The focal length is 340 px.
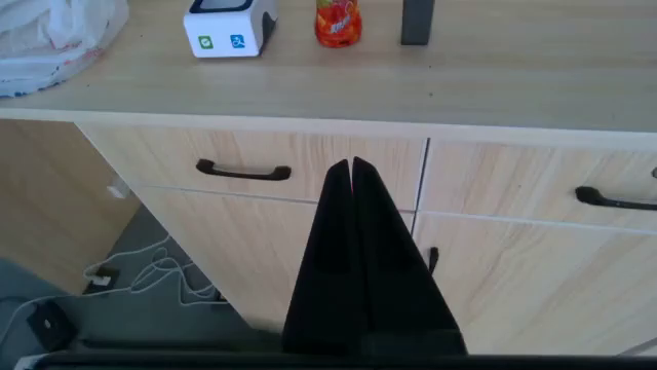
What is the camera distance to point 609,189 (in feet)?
1.299

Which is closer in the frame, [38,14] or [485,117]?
[485,117]

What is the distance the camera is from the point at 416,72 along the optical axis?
0.388m

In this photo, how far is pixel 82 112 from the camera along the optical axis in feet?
1.374

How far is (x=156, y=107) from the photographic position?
40.5 cm

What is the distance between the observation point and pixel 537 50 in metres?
0.386

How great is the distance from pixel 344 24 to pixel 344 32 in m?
0.010

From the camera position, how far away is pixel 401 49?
413 millimetres

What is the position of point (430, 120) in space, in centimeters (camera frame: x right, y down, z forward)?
(11.0, -6.8, 34.6)

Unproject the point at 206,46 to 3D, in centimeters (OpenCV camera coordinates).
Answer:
(-16.1, -18.7, 43.9)

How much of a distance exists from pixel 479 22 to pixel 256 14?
29.4cm

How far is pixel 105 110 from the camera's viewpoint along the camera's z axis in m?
0.414

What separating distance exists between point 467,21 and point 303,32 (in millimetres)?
223

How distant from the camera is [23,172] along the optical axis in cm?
103.1

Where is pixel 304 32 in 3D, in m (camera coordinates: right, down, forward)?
(-0.031, -0.216, 0.461)

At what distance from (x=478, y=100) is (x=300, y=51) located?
0.231 metres

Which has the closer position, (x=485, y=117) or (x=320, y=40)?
(x=485, y=117)

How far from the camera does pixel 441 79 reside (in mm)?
377

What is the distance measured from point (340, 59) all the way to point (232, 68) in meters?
0.142

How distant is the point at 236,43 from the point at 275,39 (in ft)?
0.188
